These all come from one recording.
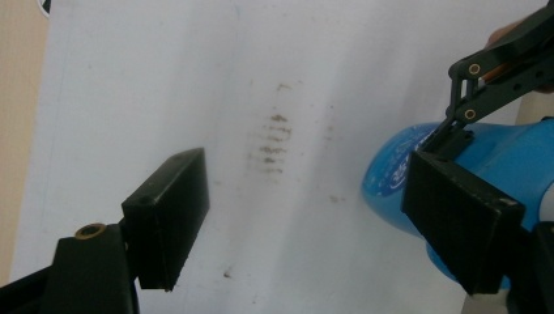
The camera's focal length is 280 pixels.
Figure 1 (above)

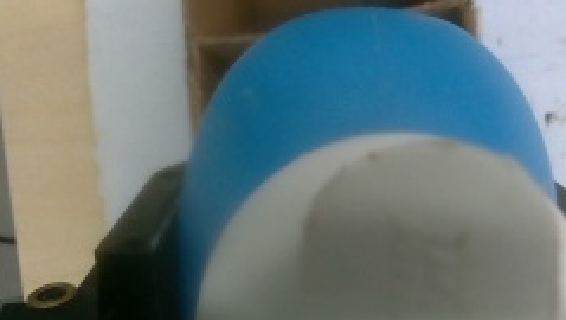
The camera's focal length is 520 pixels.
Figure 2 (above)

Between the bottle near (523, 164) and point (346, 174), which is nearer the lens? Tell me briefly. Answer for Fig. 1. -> The bottle near (523, 164) is in front.
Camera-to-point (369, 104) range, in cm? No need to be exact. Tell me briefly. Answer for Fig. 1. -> It's about 29 cm away.
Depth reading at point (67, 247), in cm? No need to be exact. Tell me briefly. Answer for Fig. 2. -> It's 39 cm away.
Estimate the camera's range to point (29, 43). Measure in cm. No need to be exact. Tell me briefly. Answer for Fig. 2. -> 39 cm.
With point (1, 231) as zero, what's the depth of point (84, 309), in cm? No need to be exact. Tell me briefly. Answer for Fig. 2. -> That's about -107 cm.
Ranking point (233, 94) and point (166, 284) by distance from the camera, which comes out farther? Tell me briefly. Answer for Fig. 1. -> Point (233, 94), I'd say.
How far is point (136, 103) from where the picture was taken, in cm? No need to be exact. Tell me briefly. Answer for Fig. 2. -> 36 cm or so.
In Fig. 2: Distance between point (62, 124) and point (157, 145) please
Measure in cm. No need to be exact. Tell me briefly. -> ~8 cm
